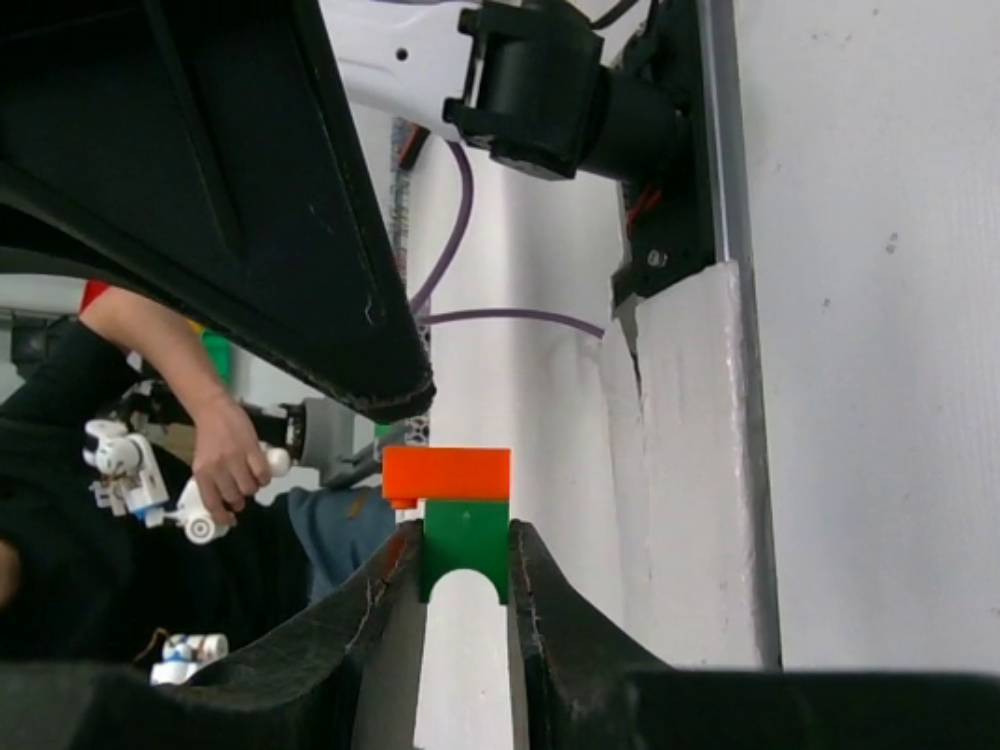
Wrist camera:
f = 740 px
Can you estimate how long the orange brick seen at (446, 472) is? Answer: 2.3 cm
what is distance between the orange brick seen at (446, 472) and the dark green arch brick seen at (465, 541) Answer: 1.3 cm
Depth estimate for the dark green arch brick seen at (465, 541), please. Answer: 13.1 cm
